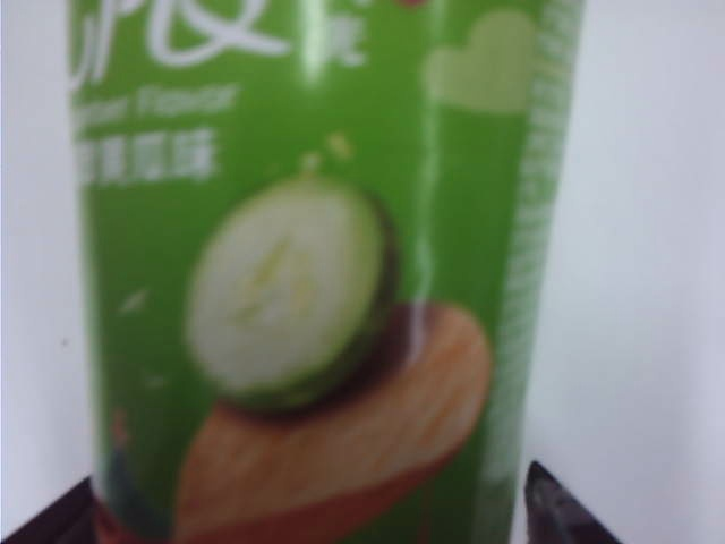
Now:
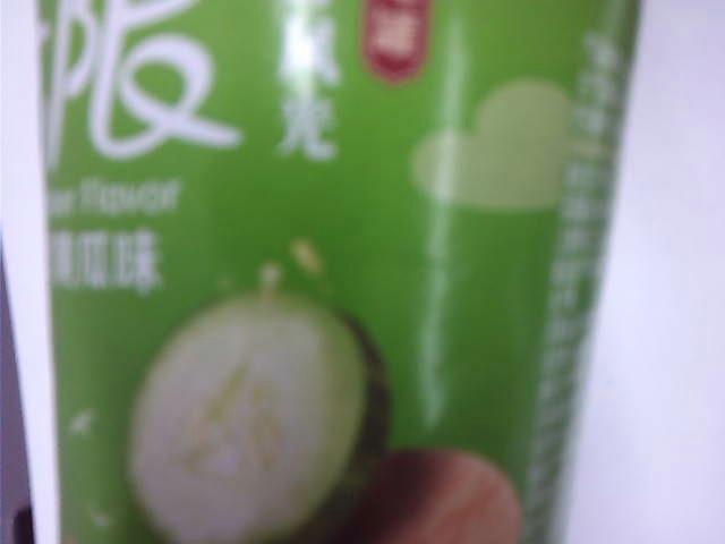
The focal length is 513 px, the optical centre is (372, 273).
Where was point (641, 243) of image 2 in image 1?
out of view
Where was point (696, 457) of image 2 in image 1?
out of view
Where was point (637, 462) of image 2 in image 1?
out of view
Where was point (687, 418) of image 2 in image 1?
out of view
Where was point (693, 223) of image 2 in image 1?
out of view
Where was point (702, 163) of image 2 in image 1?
out of view
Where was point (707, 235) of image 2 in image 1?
out of view
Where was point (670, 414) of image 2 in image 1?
out of view
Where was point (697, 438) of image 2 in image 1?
out of view
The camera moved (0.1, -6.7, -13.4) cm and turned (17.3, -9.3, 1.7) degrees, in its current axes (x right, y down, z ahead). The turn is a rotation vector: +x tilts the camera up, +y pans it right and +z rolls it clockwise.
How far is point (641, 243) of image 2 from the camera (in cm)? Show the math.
Match in image 1: out of view, so can't triangulate
Depth ~ 22.7 cm
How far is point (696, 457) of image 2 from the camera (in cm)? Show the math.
Match in image 1: out of view, so can't triangulate
Depth ~ 21.5 cm
